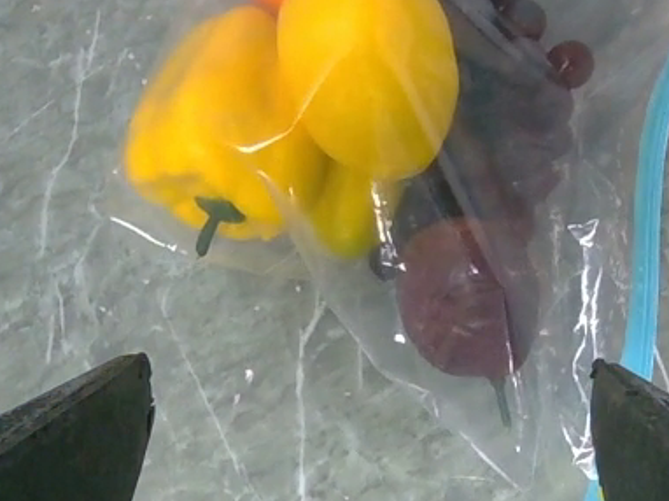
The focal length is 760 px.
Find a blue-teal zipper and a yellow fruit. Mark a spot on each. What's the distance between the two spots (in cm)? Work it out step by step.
Blue-teal zipper: pixel (652, 211), depth ≈ 26.1 cm
Yellow fruit: pixel (368, 60), depth ≈ 26.2 cm
Offset in the image plane ≈ 11.1 cm
Depth offset = 26.2 − 26.1 = 0.1 cm
Distance = √(offset in the image plane² + depth offset²) = √(11.1² + 0.1²) = 11.1 cm
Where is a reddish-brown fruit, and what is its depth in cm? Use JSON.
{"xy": [456, 298], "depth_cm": 28.6}
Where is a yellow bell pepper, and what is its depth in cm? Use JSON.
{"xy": [211, 132], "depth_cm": 27.4}
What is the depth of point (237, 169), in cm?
27.8
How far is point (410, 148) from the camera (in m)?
0.279
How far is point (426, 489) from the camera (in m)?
0.368
